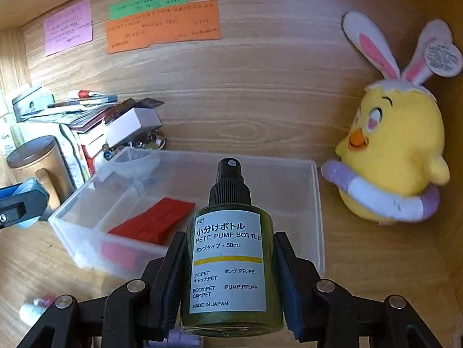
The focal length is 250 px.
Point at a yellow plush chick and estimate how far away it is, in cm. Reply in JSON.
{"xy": [391, 167], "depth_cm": 21.3}
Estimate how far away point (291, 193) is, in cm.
29.8
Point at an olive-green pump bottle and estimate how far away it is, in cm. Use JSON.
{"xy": [229, 298], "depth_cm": 7.5}
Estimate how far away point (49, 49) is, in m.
0.362
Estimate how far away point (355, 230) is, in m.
0.272
